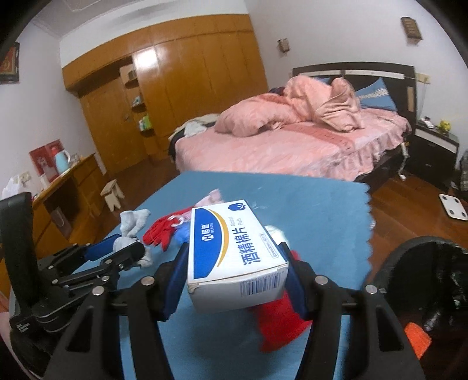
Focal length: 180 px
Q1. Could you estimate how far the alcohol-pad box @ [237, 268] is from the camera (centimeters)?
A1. In this image, the depth of the alcohol-pad box @ [237, 268] is roughly 9 cm.

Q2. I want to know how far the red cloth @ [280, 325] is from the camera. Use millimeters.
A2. Relative to the camera, the red cloth @ [280, 325] sits at a depth of 145 mm.

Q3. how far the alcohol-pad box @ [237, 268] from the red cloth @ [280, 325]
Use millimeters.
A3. A string stretched from the alcohol-pad box @ [237, 268] to the red cloth @ [280, 325] would measure 114 mm.

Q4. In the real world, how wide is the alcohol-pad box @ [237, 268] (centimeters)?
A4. The estimated width of the alcohol-pad box @ [237, 268] is 5 cm.

